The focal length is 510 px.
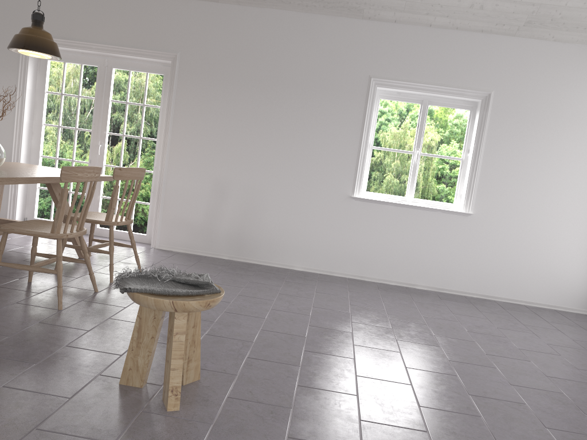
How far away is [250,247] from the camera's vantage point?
5438 mm

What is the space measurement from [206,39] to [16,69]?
2113 millimetres

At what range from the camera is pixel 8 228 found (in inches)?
125

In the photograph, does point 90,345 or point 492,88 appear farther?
point 492,88

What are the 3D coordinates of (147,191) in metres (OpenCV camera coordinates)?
(-1.64, -0.32, 5.70)

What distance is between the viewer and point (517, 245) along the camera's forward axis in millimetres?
5194

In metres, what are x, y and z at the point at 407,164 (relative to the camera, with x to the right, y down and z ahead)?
(1.21, -0.60, 5.42)

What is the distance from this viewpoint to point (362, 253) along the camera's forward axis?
5.34 meters

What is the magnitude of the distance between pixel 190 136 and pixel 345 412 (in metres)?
3.77

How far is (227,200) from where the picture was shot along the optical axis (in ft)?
17.8

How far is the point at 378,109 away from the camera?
538 cm

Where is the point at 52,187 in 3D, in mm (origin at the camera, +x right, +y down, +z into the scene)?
(-2045, -280, 4313)

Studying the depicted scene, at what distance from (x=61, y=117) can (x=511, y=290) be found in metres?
5.23

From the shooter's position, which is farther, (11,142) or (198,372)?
(11,142)

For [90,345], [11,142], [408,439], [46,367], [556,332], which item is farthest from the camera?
[11,142]

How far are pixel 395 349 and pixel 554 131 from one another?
3128 mm

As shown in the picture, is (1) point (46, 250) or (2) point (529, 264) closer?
(1) point (46, 250)

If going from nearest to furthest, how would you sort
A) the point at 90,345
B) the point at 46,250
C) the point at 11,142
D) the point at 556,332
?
the point at 90,345 < the point at 556,332 < the point at 46,250 < the point at 11,142

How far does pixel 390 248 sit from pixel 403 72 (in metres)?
1.80

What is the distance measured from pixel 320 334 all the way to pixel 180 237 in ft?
8.54

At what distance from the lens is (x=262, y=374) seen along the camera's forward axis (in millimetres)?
2617

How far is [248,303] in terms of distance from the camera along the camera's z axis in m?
3.87

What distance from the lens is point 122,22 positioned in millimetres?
5336
